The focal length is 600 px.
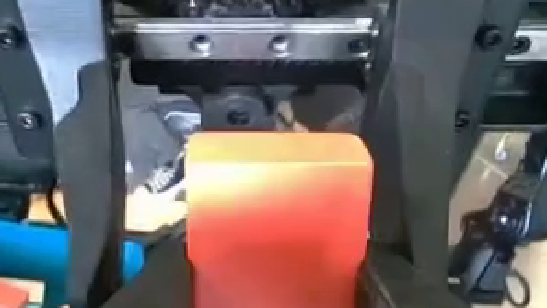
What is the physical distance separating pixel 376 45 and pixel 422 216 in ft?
0.181

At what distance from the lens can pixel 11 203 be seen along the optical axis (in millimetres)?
520

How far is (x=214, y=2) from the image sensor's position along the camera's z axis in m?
0.151

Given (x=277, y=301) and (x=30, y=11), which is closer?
(x=277, y=301)

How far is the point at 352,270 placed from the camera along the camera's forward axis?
9.7cm

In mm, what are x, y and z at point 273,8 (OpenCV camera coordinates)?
(0, -37, 153)

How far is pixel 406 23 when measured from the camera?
0.127m

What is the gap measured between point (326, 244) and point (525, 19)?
97mm

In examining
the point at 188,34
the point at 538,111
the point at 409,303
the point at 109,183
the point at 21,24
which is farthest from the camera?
the point at 538,111

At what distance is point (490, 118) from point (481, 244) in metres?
0.670

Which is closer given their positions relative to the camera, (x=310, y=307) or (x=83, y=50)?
(x=310, y=307)

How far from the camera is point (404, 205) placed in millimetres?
108

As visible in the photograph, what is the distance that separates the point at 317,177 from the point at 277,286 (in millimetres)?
18

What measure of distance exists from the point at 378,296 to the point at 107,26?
81mm

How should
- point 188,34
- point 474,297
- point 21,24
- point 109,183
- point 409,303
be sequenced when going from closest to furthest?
point 409,303 < point 109,183 < point 21,24 < point 188,34 < point 474,297

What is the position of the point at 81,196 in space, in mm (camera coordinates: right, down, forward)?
(-35, 8, 106)

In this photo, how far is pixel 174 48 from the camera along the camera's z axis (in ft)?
0.492

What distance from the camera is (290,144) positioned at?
92 millimetres

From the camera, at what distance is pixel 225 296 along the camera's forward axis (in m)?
0.090

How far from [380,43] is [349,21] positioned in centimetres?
1.8

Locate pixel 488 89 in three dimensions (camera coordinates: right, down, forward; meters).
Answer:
(0.051, -0.015, 0.149)

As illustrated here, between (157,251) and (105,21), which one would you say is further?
(105,21)

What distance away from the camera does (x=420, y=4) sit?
129 millimetres
